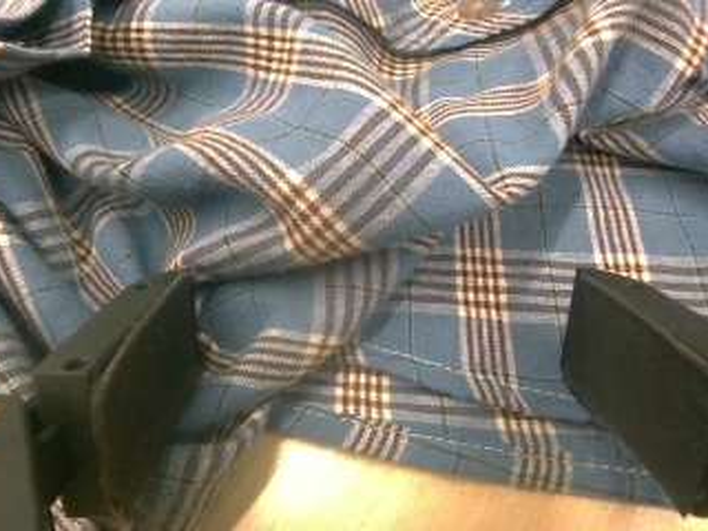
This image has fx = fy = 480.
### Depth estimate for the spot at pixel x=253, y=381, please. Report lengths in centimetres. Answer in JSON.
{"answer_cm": 8.2}

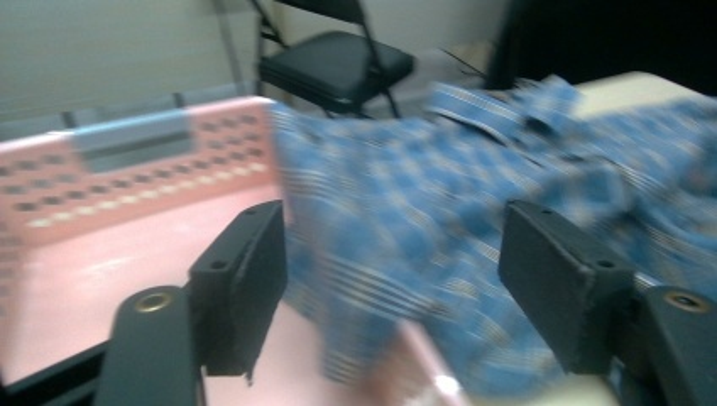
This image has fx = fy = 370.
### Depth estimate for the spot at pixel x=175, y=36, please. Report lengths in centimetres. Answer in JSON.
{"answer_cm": 116.0}

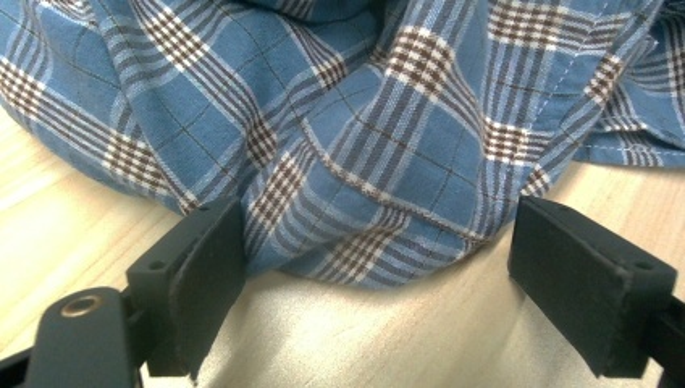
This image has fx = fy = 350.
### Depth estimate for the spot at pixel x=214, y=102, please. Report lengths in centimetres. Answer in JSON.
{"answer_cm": 10.4}

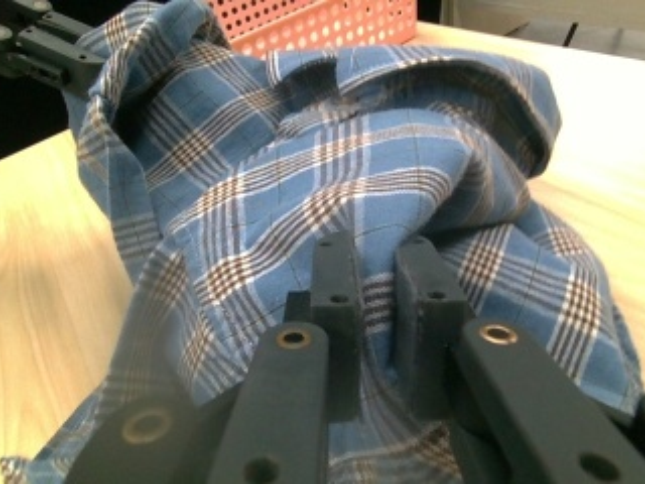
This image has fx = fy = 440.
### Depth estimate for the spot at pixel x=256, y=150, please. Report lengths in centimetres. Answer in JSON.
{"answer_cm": 17.6}

